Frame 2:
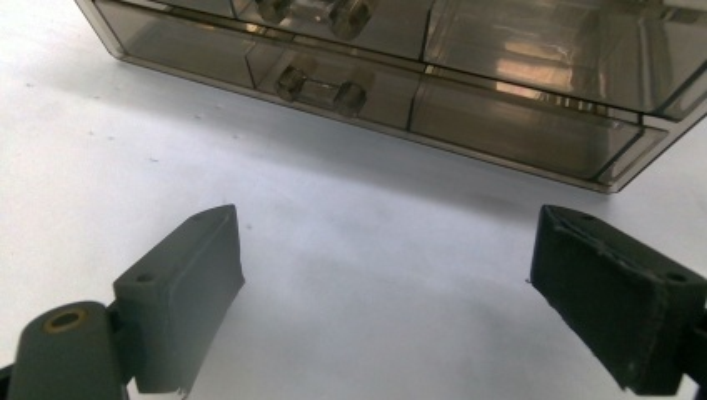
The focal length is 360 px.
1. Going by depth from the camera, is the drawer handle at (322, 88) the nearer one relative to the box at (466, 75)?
No
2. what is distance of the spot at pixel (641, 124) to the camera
Approximately 4.3 inches
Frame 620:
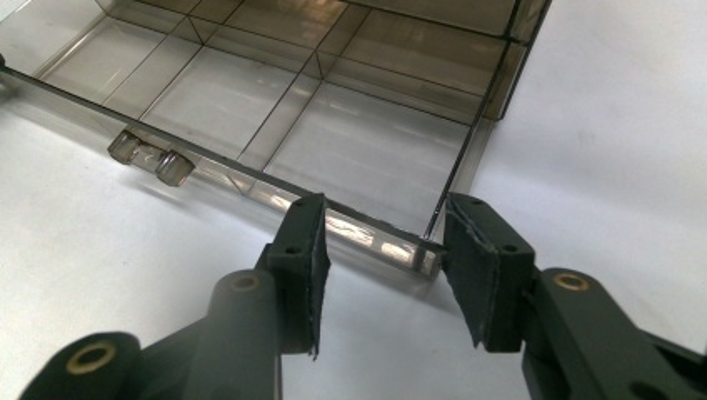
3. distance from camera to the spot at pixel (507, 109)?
Approximately 6.0 inches
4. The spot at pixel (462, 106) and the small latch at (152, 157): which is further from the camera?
The spot at pixel (462, 106)
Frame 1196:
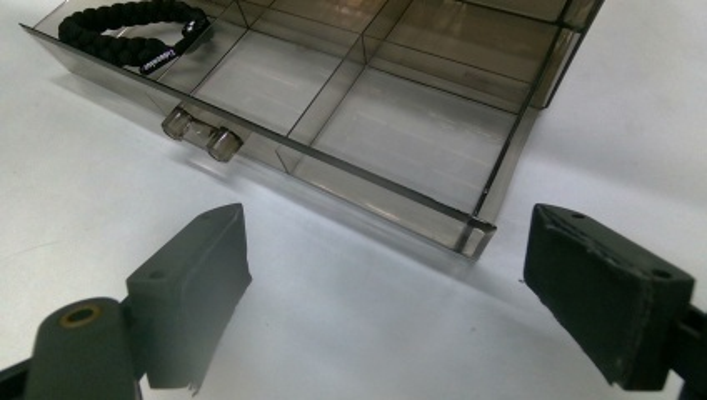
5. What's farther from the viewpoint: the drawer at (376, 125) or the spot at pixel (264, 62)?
The spot at pixel (264, 62)
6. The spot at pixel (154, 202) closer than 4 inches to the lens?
No
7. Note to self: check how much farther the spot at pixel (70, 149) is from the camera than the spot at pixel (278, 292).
Approximately 1.7 inches
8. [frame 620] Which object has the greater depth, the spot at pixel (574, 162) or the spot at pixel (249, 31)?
The spot at pixel (249, 31)
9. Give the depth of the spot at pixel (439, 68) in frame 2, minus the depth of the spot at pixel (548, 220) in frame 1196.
1.6 inches
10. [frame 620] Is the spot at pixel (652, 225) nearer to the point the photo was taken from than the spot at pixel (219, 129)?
Yes
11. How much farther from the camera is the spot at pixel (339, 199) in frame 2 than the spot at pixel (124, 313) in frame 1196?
3.1 inches
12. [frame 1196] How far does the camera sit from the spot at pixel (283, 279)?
Approximately 5.0 inches
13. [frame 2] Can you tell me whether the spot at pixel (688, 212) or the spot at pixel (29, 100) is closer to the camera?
The spot at pixel (688, 212)
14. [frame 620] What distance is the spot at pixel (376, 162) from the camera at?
Approximately 5.7 inches
